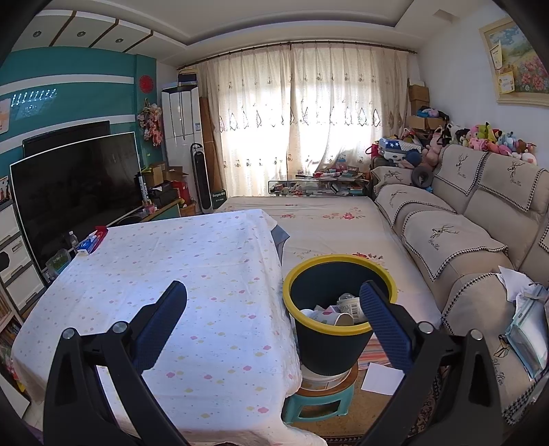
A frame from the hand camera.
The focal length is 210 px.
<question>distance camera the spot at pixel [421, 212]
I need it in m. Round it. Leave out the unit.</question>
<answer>1.2</answer>
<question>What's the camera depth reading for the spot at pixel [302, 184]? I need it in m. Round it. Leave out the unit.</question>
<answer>2.7</answer>
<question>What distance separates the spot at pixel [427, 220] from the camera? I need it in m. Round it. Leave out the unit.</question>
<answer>1.1</answer>
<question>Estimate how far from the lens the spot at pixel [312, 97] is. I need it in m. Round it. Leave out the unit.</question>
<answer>2.4</answer>
